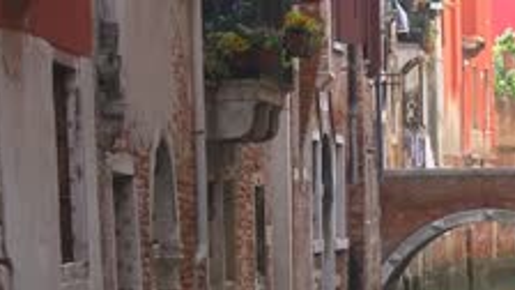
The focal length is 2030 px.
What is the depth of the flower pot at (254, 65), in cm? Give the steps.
Opposite edges: (231, 66), (283, 66)
Actual span ≈ 36.8 cm
Span in pixels = 283 − 231 = 52 px
Depth = focal length × actual span / span in pixels = 2030 × 36.8 / 52 = 1436.6 cm
